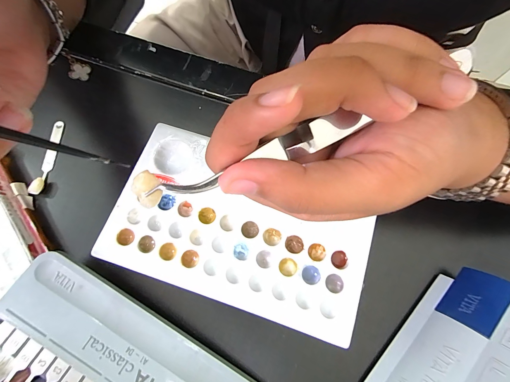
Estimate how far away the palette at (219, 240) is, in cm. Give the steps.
Endpoints: (122, 188), (363, 276)
Real size ≈ 15.5 cm
Size in the image = √((363 - 122)² + (276 - 188)²) = 257 px
Focal length ≈ 250 px
Depth = focal length × real size / size in the image = 250 × 15.5 / 257 = 15.1 cm
